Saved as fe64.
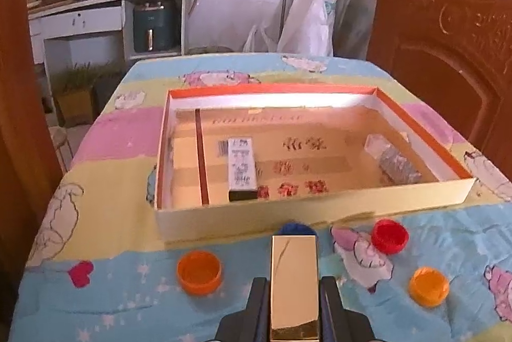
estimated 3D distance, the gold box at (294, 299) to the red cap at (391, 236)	16.8 centimetres
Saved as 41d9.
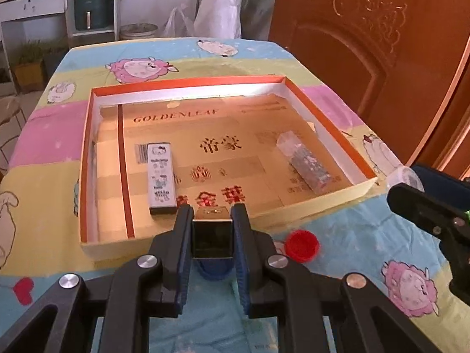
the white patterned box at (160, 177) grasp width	2.6 centimetres
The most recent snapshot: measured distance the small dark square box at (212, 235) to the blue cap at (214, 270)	9.4 centimetres
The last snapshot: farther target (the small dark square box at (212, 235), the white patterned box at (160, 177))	the white patterned box
